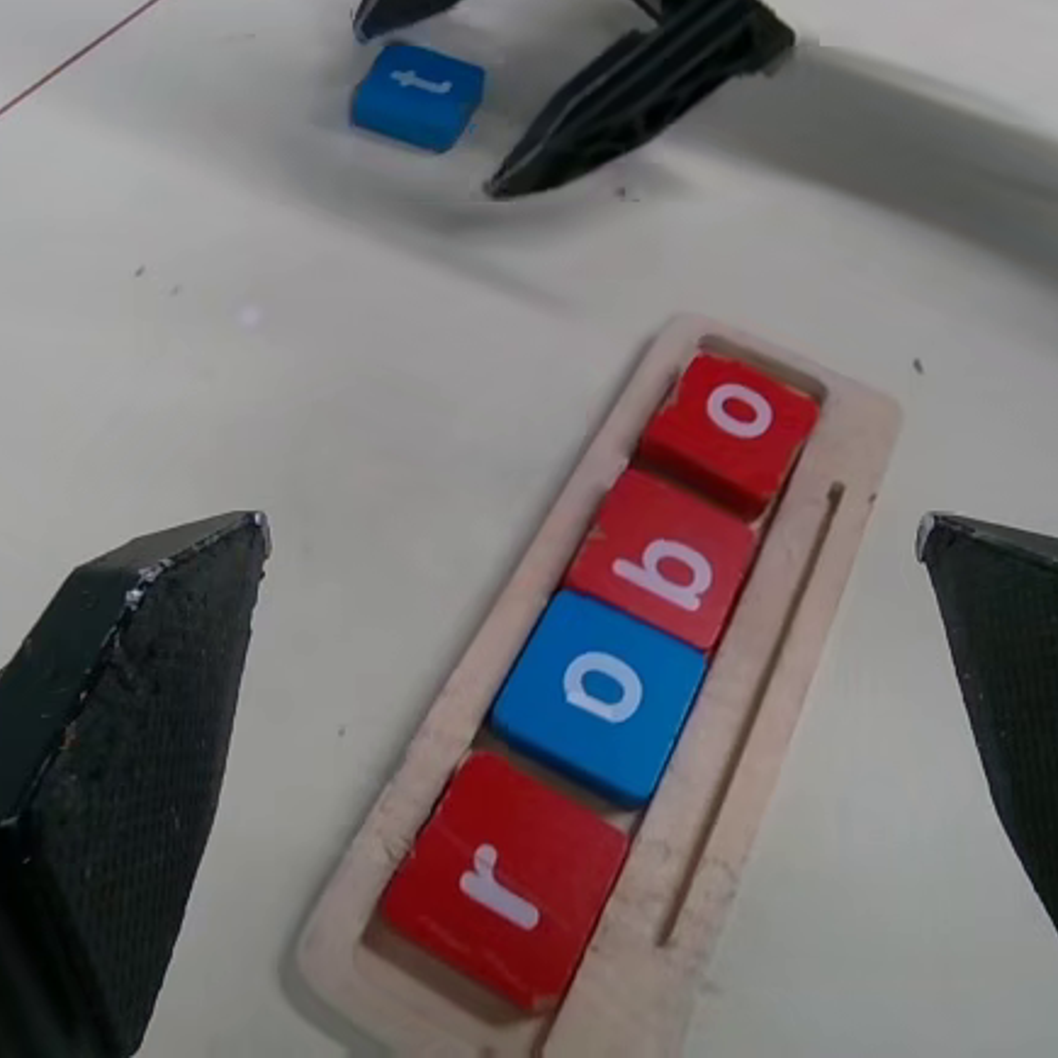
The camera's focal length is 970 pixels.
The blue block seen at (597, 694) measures 32 millimetres across.
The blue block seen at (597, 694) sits 172 millimetres from the camera.
